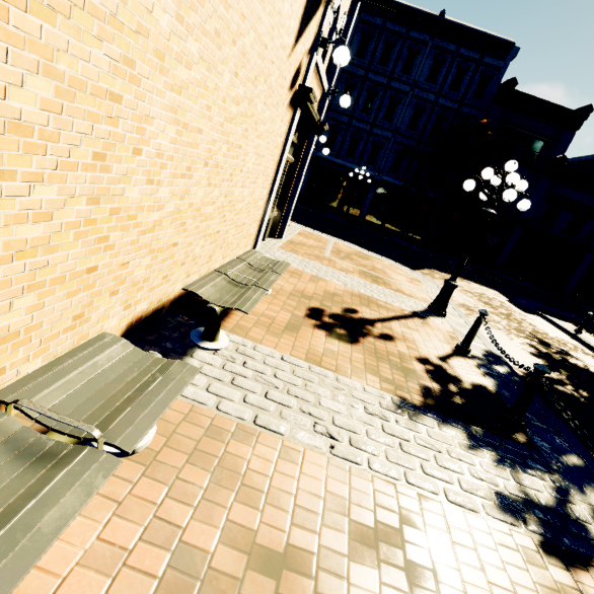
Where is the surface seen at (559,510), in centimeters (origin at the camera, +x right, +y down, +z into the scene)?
(242, 196, 297)

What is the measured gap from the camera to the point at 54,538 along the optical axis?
121cm

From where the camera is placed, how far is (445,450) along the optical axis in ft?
10.6

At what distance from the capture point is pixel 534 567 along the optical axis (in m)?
2.40

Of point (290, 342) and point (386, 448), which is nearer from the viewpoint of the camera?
point (386, 448)

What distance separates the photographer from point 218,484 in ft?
7.29

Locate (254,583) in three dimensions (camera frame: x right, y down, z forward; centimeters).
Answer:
(-22, 152, 178)

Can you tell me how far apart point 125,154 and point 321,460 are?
107 inches

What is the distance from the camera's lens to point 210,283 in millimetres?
3645

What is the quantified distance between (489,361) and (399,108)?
2133 cm

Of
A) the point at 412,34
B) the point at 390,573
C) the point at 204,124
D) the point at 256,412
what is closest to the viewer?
the point at 390,573

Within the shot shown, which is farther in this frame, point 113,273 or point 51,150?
point 113,273

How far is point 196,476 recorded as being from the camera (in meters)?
2.21

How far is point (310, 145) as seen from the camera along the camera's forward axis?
8.79 meters

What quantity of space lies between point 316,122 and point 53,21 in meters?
7.49

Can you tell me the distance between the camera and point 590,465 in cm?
381

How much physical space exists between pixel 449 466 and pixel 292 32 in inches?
221

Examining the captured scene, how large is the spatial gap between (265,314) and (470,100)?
78.9 ft

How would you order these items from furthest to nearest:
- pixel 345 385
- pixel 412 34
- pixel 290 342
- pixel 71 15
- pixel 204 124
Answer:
1. pixel 412 34
2. pixel 290 342
3. pixel 345 385
4. pixel 204 124
5. pixel 71 15

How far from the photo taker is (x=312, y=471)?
253cm

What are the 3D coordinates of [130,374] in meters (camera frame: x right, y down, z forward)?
(-1.03, 0.48, 2.08)

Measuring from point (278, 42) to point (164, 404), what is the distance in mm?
4438
